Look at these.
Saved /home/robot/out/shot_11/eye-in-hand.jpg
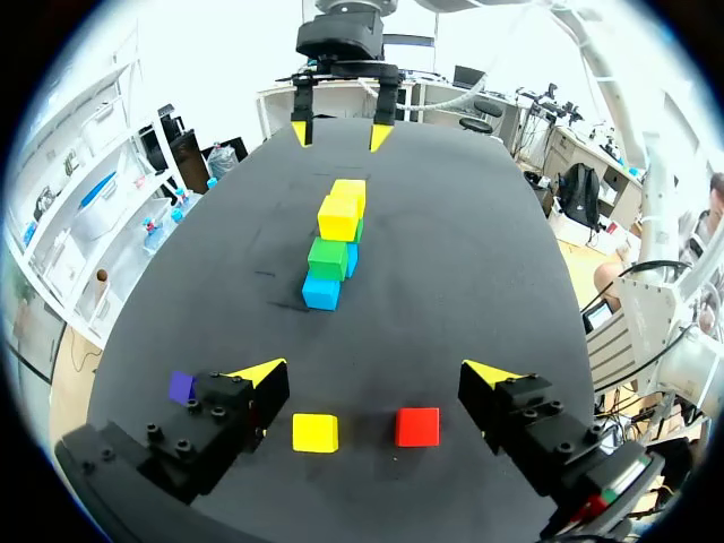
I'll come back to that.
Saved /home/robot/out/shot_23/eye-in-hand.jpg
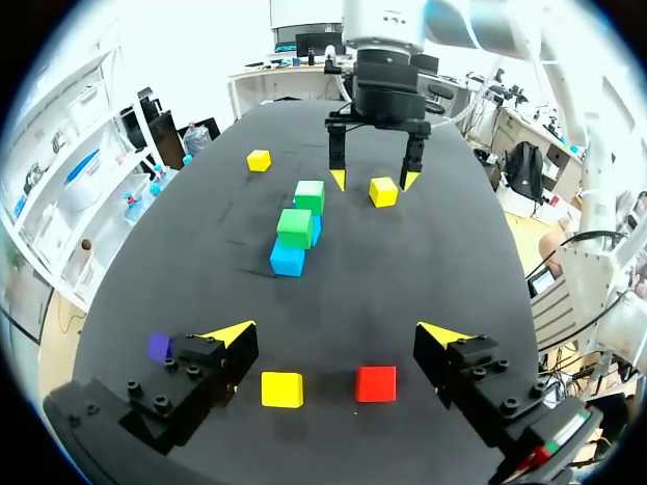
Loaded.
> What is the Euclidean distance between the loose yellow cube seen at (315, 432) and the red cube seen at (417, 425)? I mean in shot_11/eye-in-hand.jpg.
roughly 7.5 cm
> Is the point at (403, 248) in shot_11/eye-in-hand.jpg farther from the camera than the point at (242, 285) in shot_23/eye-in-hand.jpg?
yes
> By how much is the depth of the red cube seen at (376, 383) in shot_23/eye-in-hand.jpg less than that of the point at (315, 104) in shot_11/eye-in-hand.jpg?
233.7 cm
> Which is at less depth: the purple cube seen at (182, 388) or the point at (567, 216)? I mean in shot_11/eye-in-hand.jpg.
the purple cube seen at (182, 388)
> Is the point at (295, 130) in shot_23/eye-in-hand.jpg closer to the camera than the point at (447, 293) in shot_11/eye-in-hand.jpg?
no
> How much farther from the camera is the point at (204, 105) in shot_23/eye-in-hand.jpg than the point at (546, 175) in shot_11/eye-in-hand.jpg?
39.3 cm
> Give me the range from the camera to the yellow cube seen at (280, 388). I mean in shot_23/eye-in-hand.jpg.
roughly 14.3 cm
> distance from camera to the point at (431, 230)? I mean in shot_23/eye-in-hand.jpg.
roughly 27.5 cm
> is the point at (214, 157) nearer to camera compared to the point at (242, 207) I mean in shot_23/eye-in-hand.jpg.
no
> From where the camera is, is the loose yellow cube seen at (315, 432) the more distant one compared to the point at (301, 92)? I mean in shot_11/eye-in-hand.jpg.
no
